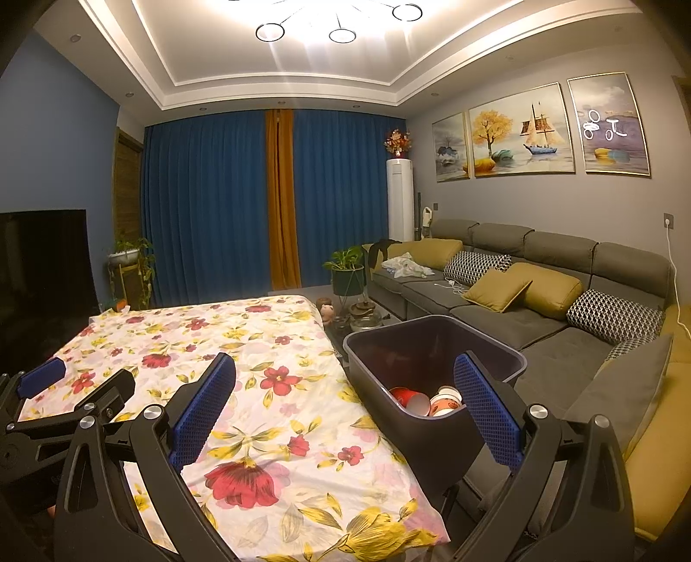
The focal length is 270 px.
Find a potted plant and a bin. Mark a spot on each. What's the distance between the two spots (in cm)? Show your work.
Potted plant: pixel (346, 266), depth ≈ 156.3 cm
Bin: pixel (413, 354), depth ≈ 49.8 cm
Gap across the image ≈ 26.5 cm
Depth gap = 156.3 - 49.8 = 106.5 cm
Total distance = sqrt(gap across the image^2 + depth gap^2) = sqrt(26.5^2 + 106.5^2) = 109.7 cm
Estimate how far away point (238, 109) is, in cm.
263.5
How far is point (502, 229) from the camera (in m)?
2.04
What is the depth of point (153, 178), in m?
2.54
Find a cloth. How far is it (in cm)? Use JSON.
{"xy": [401, 266], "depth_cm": 249.9}
